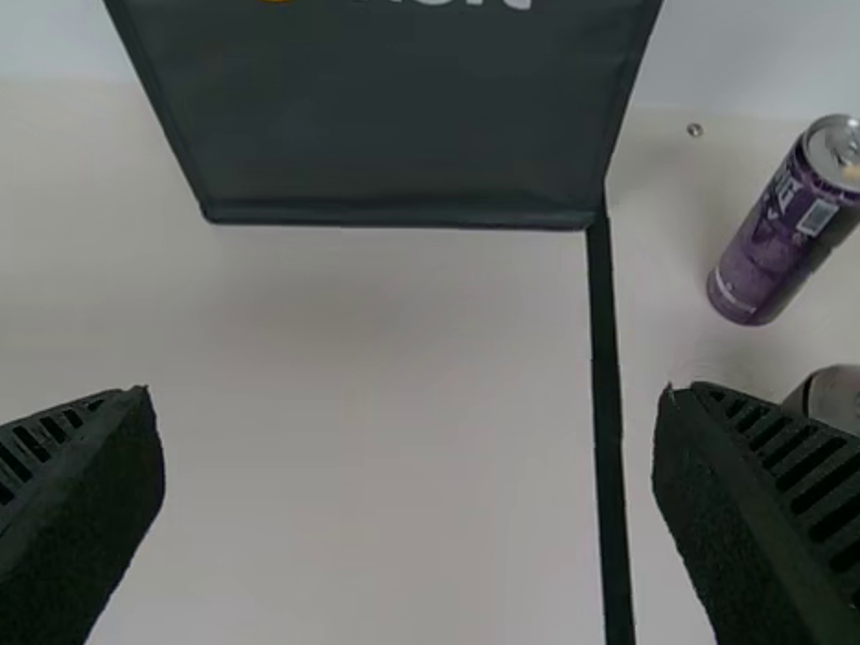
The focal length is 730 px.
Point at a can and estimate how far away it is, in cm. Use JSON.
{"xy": [790, 229], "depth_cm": 42.4}
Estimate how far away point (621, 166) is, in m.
0.578
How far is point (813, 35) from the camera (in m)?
0.539
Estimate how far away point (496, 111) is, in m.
0.454
